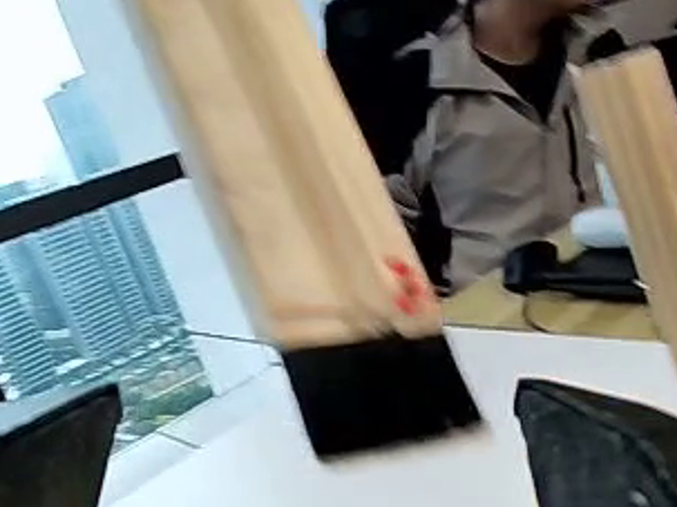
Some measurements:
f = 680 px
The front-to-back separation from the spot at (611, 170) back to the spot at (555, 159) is 36.3 in.
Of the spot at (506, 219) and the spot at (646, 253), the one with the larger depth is the spot at (506, 219).
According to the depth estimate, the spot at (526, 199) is 46.1 in from the camera.
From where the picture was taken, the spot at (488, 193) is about 46.4 in away.
